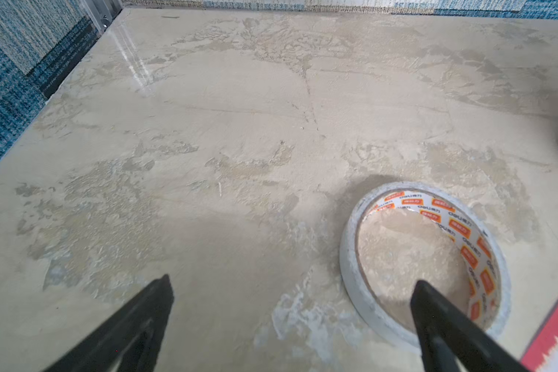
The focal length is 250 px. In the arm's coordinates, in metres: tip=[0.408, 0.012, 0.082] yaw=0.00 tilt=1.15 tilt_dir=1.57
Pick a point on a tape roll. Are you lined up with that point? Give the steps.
Tape roll: at (418, 197)
Where the gripper would land if lowered vertically: (286, 321)
Error right in the picture ≈ 0.090 m
Error up in the picture ≈ 0.064 m
Picture right, in the arm's axes = (cos(yaw), sin(yaw)) = (cos(0.00), sin(0.00)) = (1.000, 0.000)
Picture up, in the arm's axes = (-sin(yaw), cos(yaw)) = (0.000, 1.000)
Move = error right * picture right + error up * picture up = 0.090 * (1.000, 0.000) + 0.064 * (0.000, 1.000) = (0.090, 0.064) m
New position = tip + move = (0.408, 0.012) + (0.090, 0.064) = (0.498, 0.076) m
Distance to move = sqrt(0.090^2 + 0.064^2) = 0.110 m
Lined up (within 0.02 m)? 0.110 >= 0.02, so no
